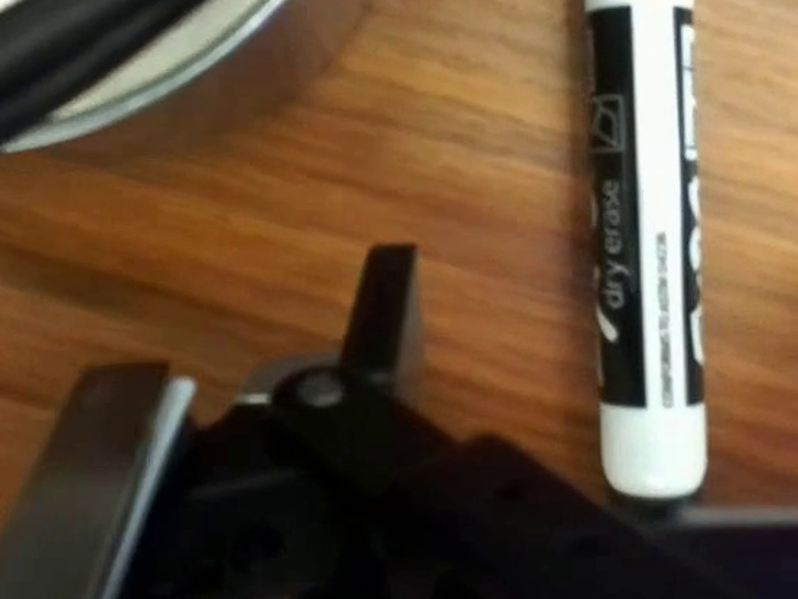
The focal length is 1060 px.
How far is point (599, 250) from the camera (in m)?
0.180
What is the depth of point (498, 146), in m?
0.195
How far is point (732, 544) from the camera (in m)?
0.091
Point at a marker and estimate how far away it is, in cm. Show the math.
Position in the image: (650, 184)
Endpoints: (594, 208), (699, 205)
Apparent span = √((699 - 594)² + (208 - 205)²) = 105 px
Real span ≈ 1.8 cm
Depth = focal length × real span / apparent span = 1060 × 1.8 / 105 = 18.2 cm
